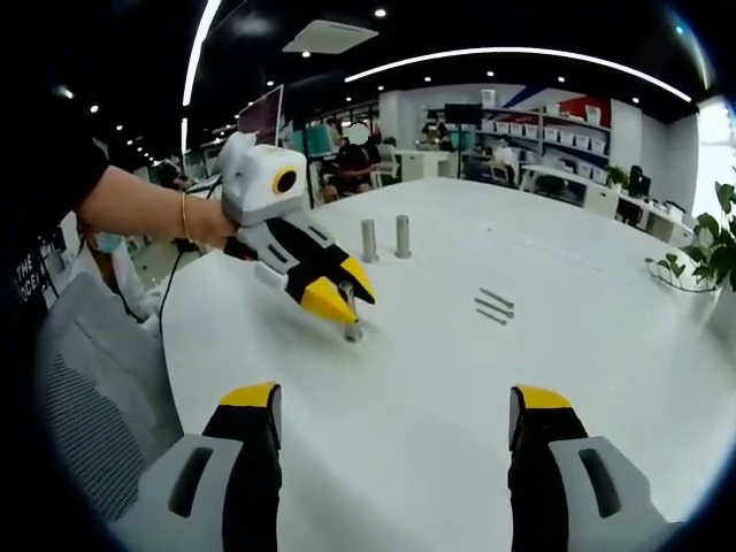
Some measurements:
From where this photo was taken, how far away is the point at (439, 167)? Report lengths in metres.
3.636 m
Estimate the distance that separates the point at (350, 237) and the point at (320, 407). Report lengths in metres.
0.350 m
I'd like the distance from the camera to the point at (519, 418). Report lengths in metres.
0.064 m
